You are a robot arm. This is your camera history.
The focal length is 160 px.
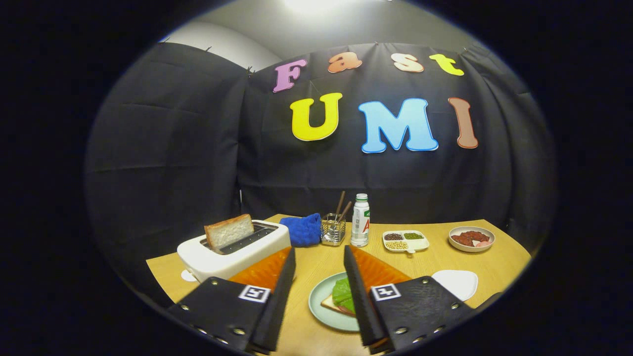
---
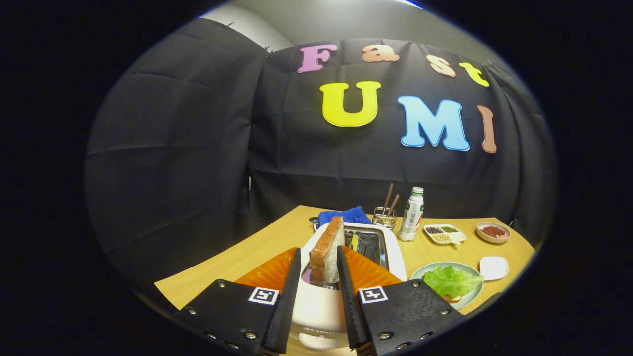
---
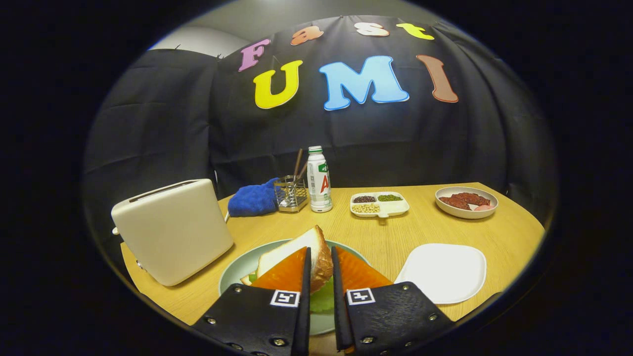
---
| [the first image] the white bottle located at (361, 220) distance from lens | 50 centimetres |
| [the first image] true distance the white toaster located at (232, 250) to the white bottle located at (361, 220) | 39 centimetres |
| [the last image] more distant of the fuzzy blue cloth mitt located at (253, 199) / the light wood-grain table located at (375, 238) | The fuzzy blue cloth mitt |
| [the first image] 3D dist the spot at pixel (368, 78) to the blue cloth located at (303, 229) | 91 centimetres |
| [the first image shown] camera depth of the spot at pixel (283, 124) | 88 centimetres |
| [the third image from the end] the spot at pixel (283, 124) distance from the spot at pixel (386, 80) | 65 centimetres |
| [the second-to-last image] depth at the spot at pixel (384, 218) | 49 centimetres |
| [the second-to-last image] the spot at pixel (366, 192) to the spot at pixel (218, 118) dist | 89 centimetres |
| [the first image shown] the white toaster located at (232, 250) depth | 21 centimetres |
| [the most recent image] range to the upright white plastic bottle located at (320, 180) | 44 centimetres |
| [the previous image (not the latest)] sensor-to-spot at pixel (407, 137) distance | 63 centimetres |
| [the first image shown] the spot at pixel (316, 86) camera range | 80 centimetres |
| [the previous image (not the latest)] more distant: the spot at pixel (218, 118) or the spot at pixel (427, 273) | The spot at pixel (218, 118) |
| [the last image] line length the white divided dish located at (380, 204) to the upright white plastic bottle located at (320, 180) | 18 centimetres |
